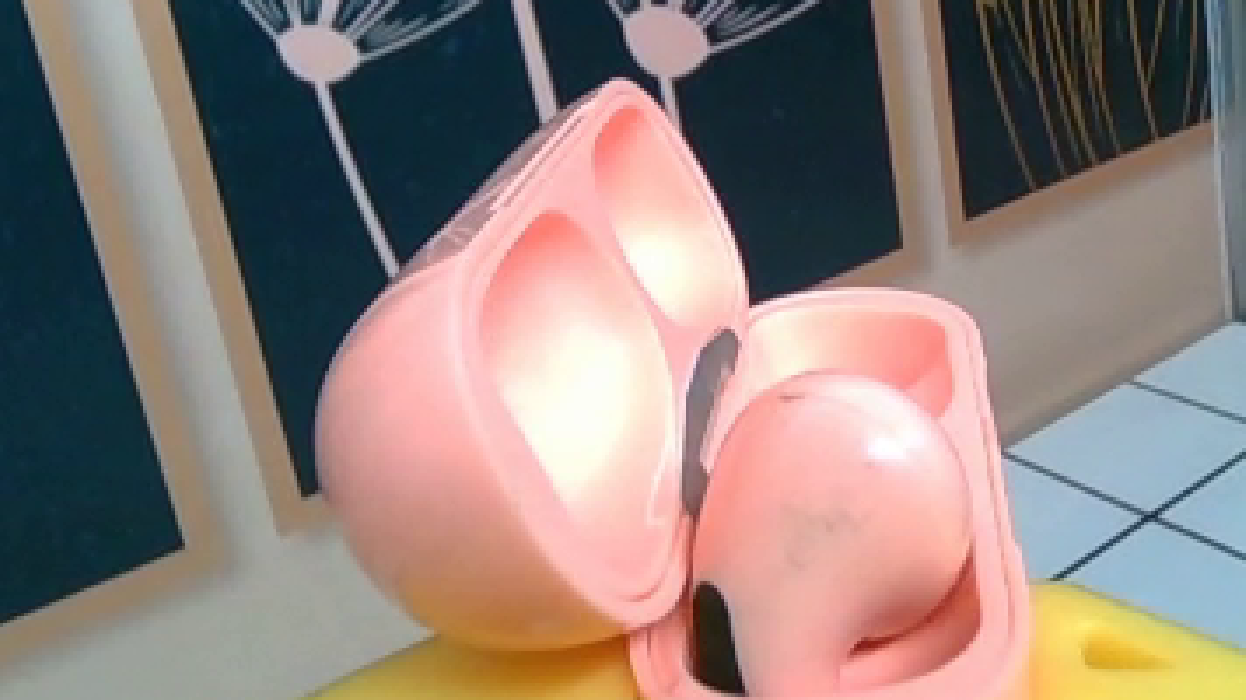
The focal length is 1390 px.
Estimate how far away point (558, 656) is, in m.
0.08
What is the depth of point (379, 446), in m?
0.07
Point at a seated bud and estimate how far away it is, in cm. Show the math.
Position in the image: (817, 523)
Edges: (698, 533), (967, 533)
Size in the image = 967 − 698 = 269 px
Real size ≈ 1.5 cm
Distance = focal length × real size ÷ size in the image = 1390 × 1.5 ÷ 269 = 7.8 cm
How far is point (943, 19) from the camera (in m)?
0.70
